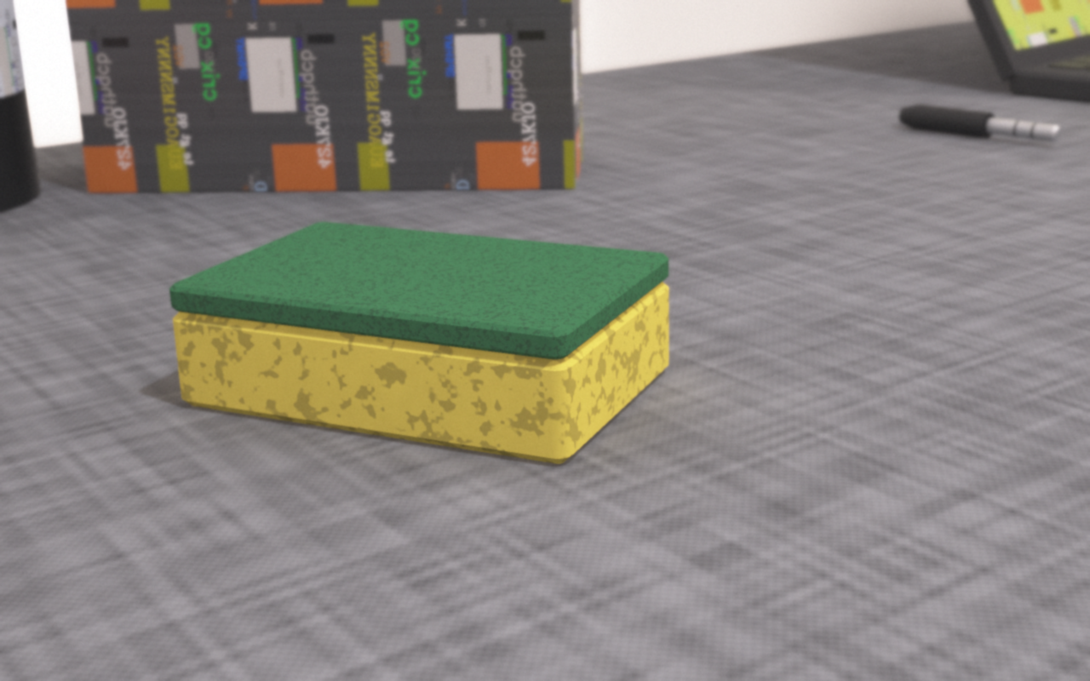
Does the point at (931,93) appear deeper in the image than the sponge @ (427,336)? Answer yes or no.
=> yes
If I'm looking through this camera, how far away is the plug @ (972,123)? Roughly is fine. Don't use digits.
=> fifty-nine centimetres
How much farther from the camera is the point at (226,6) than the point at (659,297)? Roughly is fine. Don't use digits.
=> eighteen centimetres
